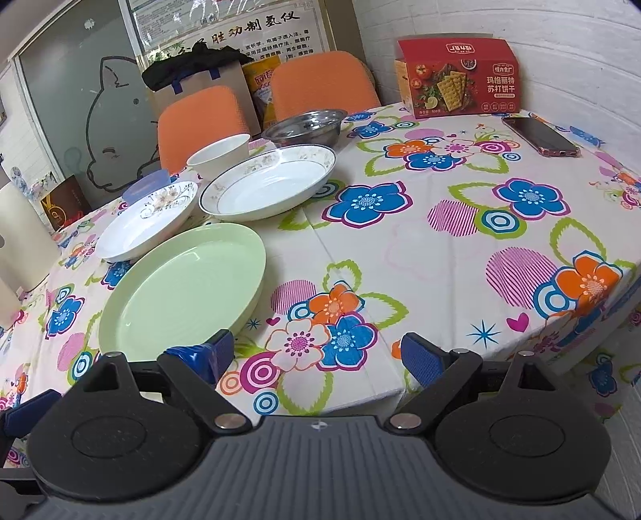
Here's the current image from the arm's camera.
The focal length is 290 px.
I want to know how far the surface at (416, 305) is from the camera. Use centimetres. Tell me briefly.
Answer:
19.5 centimeters, roughly.
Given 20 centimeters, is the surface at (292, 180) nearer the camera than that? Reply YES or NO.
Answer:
NO.
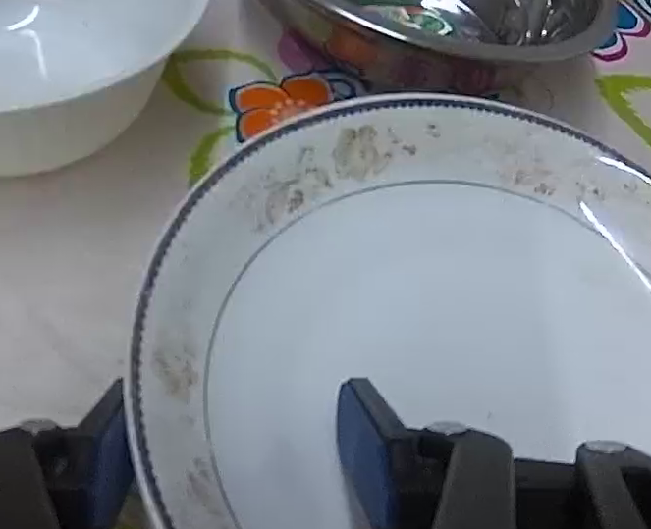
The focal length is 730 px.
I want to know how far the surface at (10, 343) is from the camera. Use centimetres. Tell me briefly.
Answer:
17.1 centimeters, roughly.
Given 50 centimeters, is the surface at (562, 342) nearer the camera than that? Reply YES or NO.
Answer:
YES.
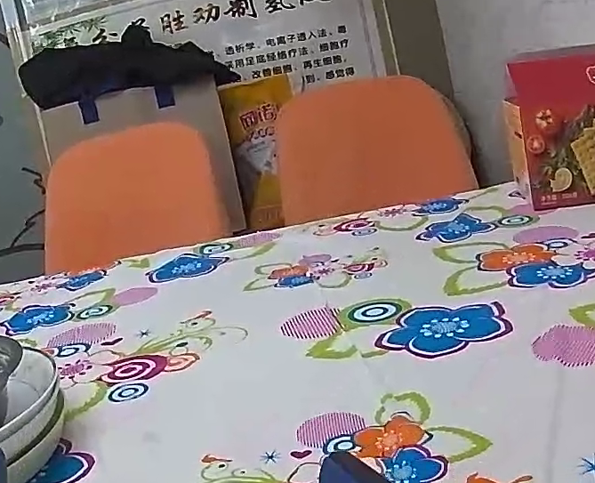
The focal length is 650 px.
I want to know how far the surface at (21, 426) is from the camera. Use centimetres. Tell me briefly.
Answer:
31.9 centimeters, roughly.
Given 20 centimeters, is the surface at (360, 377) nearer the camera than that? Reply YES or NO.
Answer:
NO.
